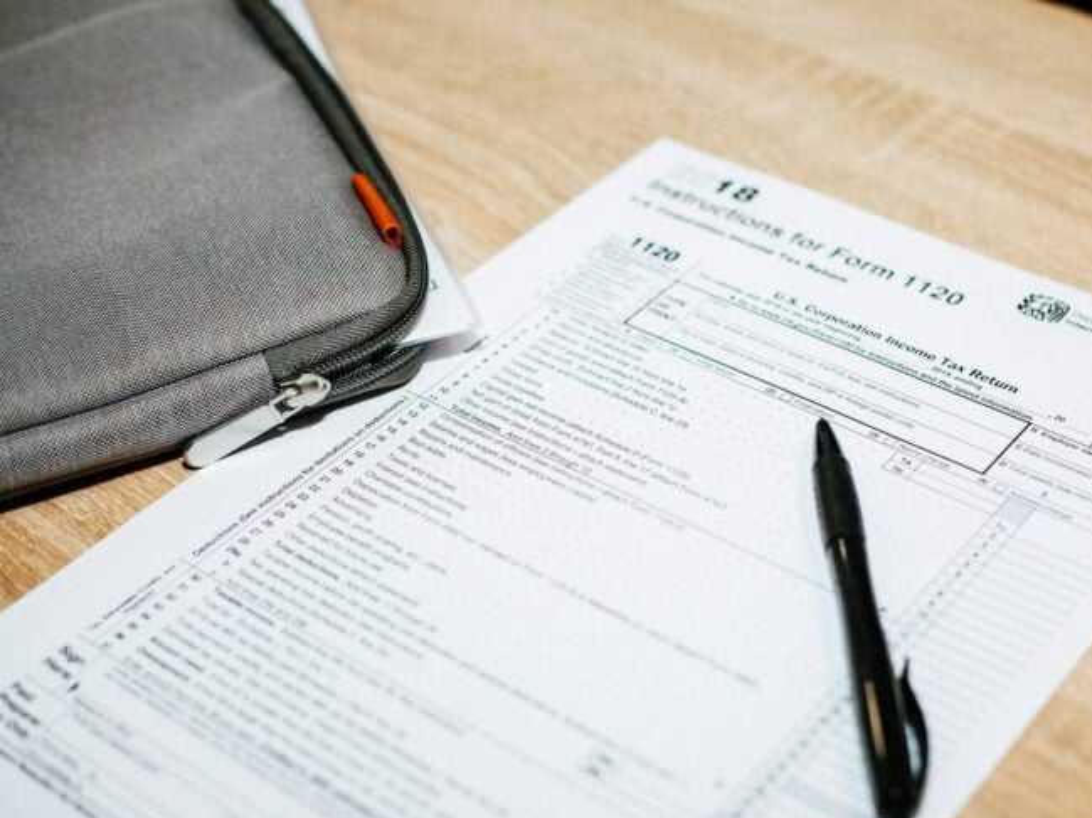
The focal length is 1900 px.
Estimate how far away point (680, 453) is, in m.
0.582
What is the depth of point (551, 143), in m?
0.711
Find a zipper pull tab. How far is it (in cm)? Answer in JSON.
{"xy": [256, 421], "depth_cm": 58.3}
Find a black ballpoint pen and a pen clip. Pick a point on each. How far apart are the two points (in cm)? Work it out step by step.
Black ballpoint pen: at (870, 645), depth ≈ 51.6 cm
Pen clip: at (916, 727), depth ≈ 51.0 cm
Difference across the image ≈ 2.4 cm
Depth difference = 51.6 − 51.0 = 0.6 cm
Straight-line distance = √(difference across the image² + depth difference²) = √(2.4² + 0.6²) = 2.5 cm
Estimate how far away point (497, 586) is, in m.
0.549
